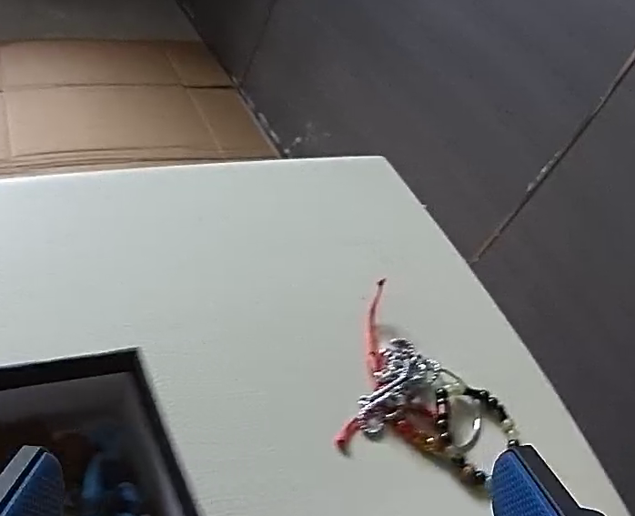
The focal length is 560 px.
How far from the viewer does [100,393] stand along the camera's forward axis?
0.187 m

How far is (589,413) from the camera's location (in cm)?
66.7

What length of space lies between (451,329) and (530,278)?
0.441 metres

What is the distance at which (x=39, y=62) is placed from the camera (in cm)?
110.1

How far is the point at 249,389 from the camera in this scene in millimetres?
262

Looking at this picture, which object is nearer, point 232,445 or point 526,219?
point 232,445

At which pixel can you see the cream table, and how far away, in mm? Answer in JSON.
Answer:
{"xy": [88, 279], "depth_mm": 266}

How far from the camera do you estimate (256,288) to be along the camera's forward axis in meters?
0.307

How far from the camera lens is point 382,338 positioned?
0.319 metres

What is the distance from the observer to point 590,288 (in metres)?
0.660

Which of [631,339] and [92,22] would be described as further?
[92,22]

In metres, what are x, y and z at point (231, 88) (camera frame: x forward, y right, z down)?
(1.303, -0.203, -0.411)

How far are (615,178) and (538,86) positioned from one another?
6.52 inches

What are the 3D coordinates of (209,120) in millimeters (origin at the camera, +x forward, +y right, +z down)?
(1176, -230, -300)

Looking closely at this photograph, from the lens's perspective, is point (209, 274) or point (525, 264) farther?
point (525, 264)

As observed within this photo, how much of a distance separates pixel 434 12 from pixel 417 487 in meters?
0.753

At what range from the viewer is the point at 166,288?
282mm

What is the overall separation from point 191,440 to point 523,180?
0.627 meters
